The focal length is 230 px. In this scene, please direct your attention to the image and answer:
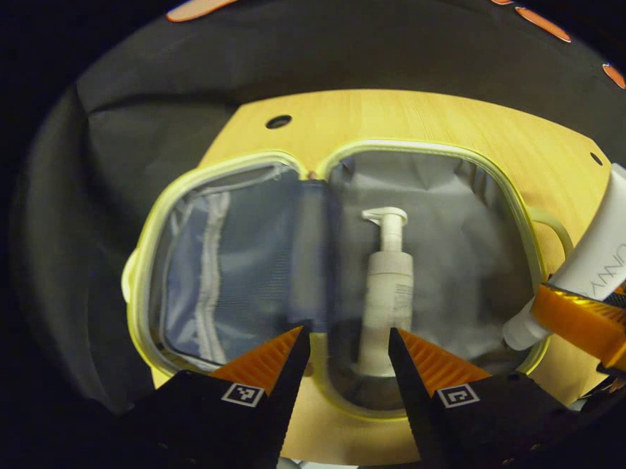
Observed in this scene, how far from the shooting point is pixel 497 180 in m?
0.209

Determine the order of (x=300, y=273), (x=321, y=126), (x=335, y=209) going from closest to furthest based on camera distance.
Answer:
(x=300, y=273) → (x=335, y=209) → (x=321, y=126)

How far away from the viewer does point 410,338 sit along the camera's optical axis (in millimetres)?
113

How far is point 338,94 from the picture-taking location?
1.492 ft

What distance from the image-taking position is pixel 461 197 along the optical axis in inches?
10.00

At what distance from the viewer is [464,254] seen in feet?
0.734

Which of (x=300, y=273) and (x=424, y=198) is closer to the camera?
(x=300, y=273)

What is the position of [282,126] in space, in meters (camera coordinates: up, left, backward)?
(0.264, 0.075, -0.439)

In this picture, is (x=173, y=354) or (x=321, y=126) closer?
(x=173, y=354)

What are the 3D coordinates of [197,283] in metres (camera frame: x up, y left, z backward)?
(-0.069, 0.150, -0.259)

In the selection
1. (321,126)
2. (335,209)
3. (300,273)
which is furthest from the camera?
(321,126)

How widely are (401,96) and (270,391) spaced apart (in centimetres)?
60.0

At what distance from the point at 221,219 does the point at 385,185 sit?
0.229 metres

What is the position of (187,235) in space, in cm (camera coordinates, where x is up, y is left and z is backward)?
(-0.1, 18.3, -29.4)

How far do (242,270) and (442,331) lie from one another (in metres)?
0.235

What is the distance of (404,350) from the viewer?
10.1cm

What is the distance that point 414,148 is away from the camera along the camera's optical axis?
0.820 ft

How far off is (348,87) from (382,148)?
33.6cm

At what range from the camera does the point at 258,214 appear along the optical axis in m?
0.278

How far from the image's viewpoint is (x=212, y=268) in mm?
264

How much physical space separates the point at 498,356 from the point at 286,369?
0.802 ft

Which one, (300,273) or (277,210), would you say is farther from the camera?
(277,210)

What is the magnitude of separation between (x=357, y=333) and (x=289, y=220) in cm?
15.6
